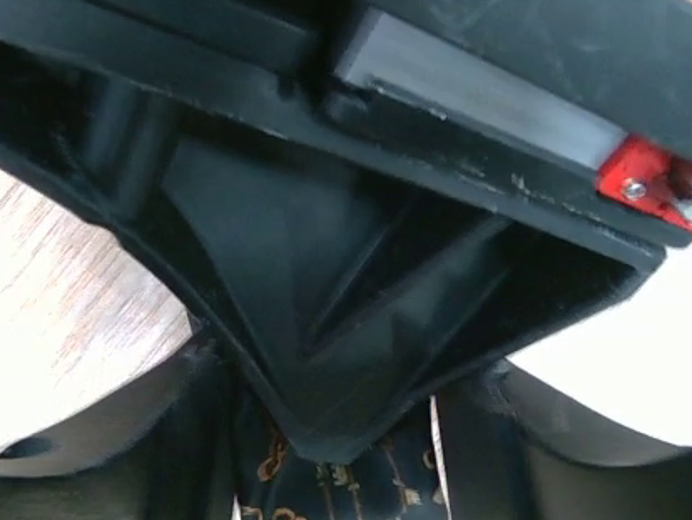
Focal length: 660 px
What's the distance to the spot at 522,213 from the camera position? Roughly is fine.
7cm
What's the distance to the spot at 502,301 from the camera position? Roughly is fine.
10cm
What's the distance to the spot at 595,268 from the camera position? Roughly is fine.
8cm
